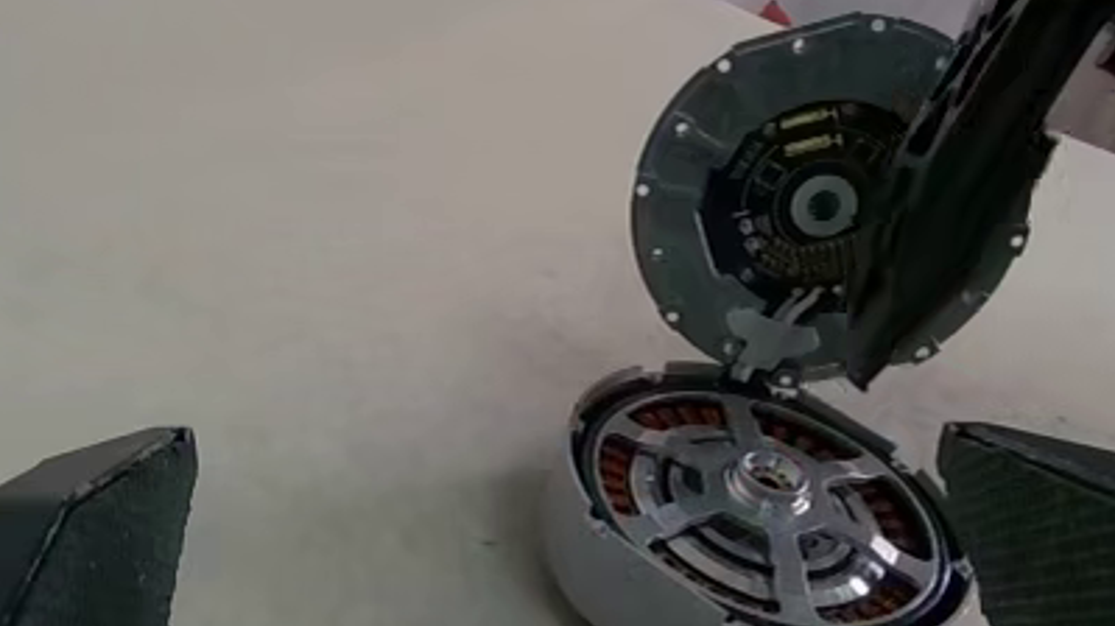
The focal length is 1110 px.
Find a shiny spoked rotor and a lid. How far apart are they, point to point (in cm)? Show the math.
Shiny spoked rotor: pixel (739, 490), depth ≈ 24.7 cm
Lid: pixel (764, 163), depth ≈ 25.4 cm
Gap in the image plane ≈ 7.5 cm
Depth gap = 25.4 - 24.7 = 0.7 cm
Total distance = sqrt(gap in the image plane^2 + depth gap^2) = sqrt(7.5^2 + 0.7^2) = 7.5 cm
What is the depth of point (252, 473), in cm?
27.6
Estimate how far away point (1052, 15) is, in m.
0.201
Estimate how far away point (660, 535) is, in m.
0.235
